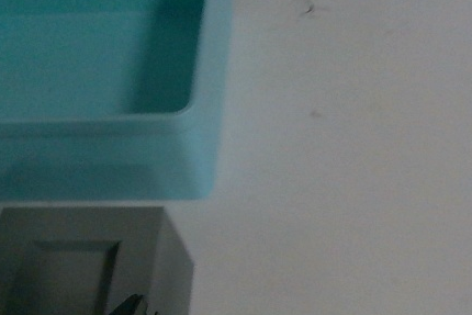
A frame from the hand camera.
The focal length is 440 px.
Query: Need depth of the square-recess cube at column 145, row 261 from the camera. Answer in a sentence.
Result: Looking through the camera, the square-recess cube at column 145, row 261 is about 218 millimetres away.
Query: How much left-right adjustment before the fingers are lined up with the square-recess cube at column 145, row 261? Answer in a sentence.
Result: The TCP must translate sideways to align with the square-recess cube at column 145, row 261, by 71 millimetres left.
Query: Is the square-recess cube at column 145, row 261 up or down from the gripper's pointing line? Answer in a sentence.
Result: To aim directly at the square-recess cube at column 145, row 261, the end effector must shift, in its own frame, down.
